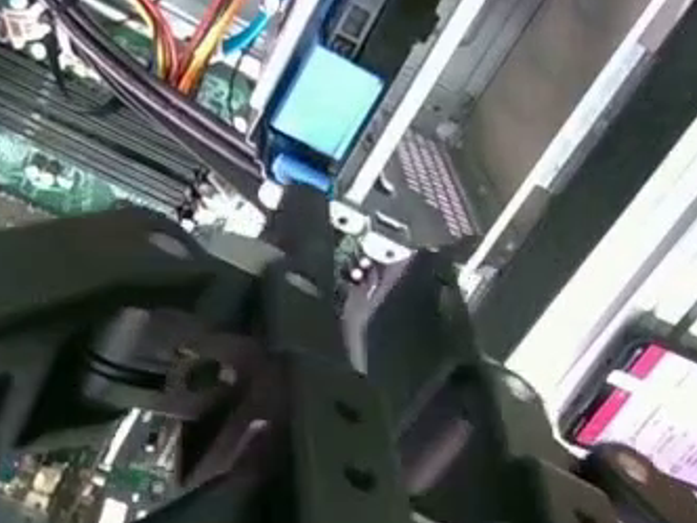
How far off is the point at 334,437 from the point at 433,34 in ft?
0.561

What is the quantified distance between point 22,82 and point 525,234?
0.238 meters

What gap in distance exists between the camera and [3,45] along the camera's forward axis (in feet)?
1.164

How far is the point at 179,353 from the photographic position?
0.106 metres

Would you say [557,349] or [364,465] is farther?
[557,349]

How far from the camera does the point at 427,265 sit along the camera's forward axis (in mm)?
147

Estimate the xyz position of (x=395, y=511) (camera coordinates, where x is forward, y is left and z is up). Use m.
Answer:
(0.079, -0.005, -0.024)

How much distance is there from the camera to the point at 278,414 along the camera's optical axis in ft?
0.290

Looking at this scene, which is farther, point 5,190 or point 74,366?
point 5,190

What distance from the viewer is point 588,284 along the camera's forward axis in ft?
1.475

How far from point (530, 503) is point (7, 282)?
64mm

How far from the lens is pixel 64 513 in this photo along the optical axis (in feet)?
1.426

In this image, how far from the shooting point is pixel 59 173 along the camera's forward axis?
38.9 centimetres

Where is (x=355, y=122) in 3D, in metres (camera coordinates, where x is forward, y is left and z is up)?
(0.239, -0.002, 0.039)

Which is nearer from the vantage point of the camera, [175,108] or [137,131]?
[175,108]

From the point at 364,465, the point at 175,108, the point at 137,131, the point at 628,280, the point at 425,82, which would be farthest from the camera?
the point at 628,280

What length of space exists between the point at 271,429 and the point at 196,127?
0.239 meters

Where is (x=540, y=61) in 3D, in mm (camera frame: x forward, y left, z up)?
(342, -76, 79)

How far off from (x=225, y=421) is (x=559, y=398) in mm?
407

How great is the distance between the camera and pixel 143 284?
102mm

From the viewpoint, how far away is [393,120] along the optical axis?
24.3 centimetres

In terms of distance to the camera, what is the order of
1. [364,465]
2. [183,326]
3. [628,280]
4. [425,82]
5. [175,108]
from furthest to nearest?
[628,280]
[175,108]
[425,82]
[183,326]
[364,465]

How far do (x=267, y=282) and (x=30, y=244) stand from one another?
0.107ft
